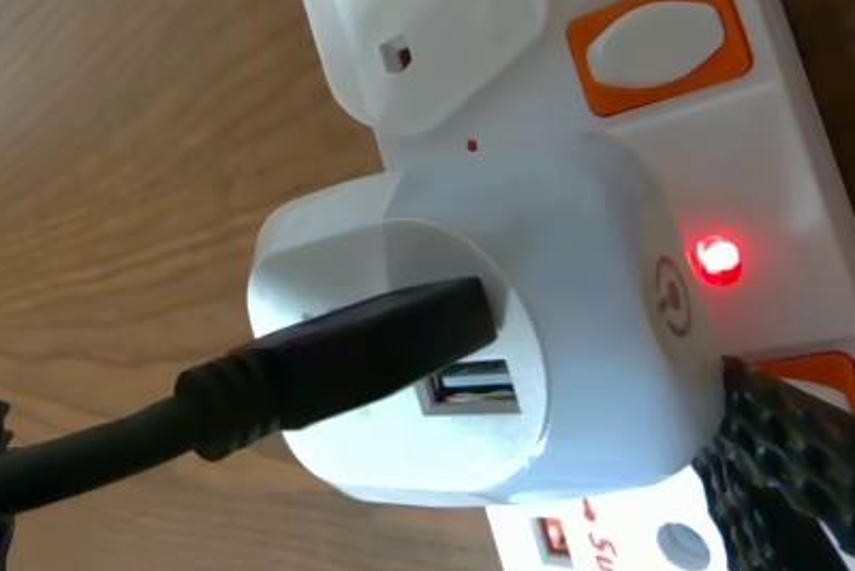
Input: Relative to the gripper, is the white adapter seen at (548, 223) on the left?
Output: no
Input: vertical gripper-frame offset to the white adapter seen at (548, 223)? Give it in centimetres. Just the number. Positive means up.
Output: 3.5
